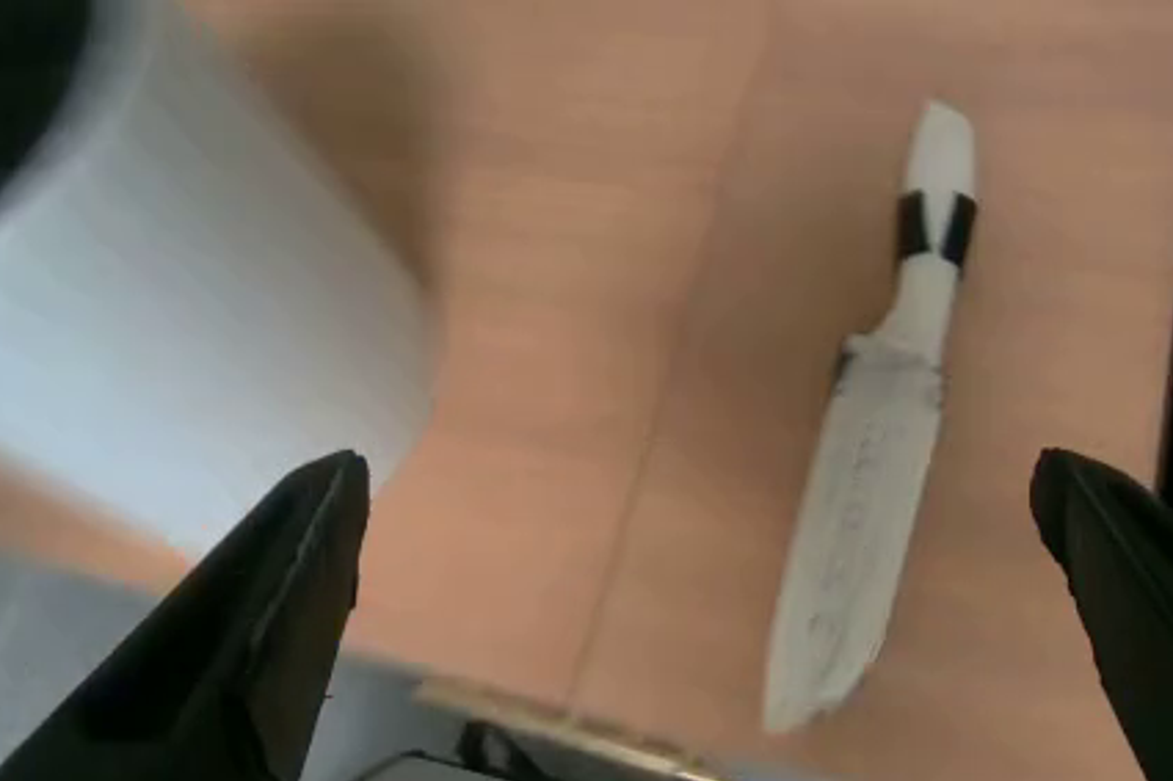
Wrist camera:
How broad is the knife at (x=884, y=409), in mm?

Around 44 millimeters.

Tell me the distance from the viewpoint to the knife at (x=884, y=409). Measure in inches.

Around 13.5 inches.

